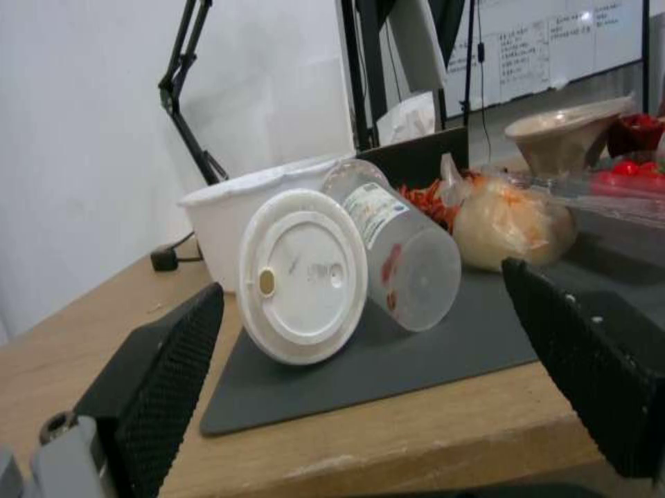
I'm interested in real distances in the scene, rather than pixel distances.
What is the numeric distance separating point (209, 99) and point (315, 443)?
0.713 m

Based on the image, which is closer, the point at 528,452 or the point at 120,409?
the point at 120,409

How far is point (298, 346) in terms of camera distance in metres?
0.217

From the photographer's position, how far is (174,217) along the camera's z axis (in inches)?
31.51

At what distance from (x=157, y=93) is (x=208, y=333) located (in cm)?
78.2

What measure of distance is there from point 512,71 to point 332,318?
2.803m

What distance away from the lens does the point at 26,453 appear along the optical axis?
0.752 feet

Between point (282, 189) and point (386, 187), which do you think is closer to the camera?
point (386, 187)

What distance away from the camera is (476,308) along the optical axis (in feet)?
0.810

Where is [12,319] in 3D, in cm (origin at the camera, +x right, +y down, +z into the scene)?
(-81.4, 11.5, 84.6)

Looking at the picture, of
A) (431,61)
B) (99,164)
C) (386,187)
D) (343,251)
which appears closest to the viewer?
(343,251)

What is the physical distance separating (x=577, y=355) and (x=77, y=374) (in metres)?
0.391

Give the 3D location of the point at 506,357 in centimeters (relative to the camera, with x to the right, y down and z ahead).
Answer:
(10.0, 4.3, 19.4)

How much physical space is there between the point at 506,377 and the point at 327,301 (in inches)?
4.23

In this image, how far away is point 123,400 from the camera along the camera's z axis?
0.069m

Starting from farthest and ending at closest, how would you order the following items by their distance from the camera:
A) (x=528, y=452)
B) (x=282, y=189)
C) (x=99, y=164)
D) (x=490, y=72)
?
(x=490, y=72) → (x=99, y=164) → (x=282, y=189) → (x=528, y=452)

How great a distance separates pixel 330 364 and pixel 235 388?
6.6 centimetres

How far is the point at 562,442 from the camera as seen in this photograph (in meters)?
0.152

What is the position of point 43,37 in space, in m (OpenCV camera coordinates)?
(-0.625, -0.358, 0.715)

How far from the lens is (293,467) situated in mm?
164

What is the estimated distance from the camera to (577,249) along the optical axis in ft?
0.943

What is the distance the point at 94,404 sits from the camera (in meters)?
0.069

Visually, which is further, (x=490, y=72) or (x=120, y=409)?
(x=490, y=72)
